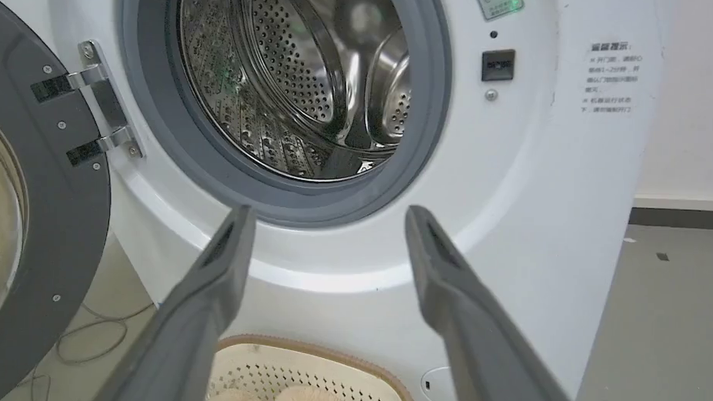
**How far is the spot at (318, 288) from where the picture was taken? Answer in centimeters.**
45.5

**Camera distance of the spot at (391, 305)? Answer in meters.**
0.428

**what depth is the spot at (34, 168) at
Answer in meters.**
0.352

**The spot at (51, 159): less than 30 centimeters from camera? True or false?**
false

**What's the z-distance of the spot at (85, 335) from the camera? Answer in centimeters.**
76.4

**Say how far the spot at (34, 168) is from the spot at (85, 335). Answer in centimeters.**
58.6

